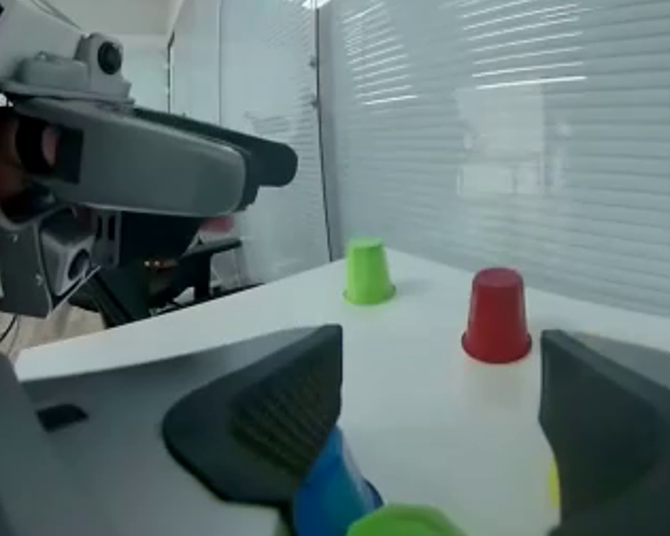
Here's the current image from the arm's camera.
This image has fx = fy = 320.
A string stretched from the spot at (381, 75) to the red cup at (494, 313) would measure 54 centimeters.
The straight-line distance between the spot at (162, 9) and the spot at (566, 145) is 478 centimeters.
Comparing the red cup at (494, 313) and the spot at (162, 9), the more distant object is the spot at (162, 9).
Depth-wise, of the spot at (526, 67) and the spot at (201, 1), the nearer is the spot at (526, 67).
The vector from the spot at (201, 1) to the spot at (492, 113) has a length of 238 centimeters.
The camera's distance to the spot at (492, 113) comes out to 41 centimeters.
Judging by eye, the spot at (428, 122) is 52 centimeters from the camera.
